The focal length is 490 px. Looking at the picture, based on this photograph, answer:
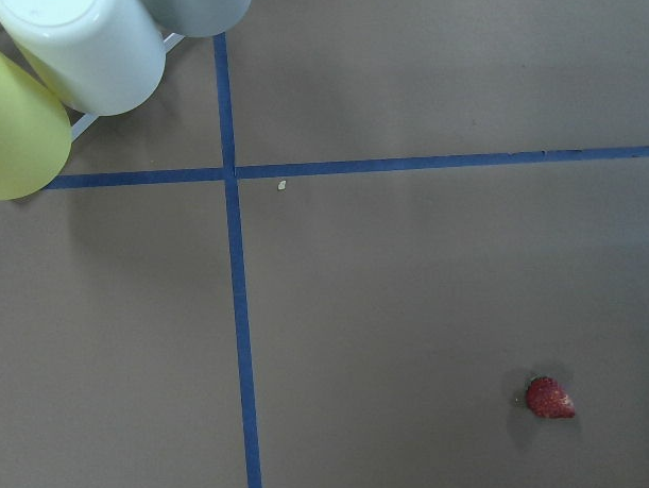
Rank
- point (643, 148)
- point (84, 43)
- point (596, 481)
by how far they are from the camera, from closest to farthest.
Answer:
point (84, 43) < point (596, 481) < point (643, 148)

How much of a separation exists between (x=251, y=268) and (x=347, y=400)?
0.123m

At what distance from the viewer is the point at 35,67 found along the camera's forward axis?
256 mm

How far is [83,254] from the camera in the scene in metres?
0.355

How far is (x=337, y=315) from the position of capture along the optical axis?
379 millimetres

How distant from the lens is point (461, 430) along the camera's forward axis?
1.257 feet

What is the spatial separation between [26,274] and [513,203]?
0.378 metres

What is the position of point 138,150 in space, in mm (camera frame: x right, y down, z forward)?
(-139, -70, 370)

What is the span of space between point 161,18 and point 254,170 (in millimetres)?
123

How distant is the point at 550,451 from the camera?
1.287ft

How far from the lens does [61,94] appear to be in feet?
0.910

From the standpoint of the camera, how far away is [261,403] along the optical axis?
0.362 metres

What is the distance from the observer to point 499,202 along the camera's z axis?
1.349ft

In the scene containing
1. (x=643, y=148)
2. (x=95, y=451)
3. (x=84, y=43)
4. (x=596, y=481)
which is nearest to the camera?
(x=84, y=43)

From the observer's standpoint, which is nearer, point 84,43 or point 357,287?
point 84,43

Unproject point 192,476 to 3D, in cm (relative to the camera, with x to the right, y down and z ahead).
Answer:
(-9.4, 16.5, 34.8)

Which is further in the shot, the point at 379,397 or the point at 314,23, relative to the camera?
the point at 314,23

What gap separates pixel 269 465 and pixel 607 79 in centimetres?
43.2

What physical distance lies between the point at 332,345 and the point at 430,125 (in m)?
0.195

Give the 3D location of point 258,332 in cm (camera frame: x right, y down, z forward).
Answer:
(-4.9, 6.6, 36.8)

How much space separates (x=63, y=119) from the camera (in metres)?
0.282

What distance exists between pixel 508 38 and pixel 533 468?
0.357m

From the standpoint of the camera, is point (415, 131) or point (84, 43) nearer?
point (84, 43)
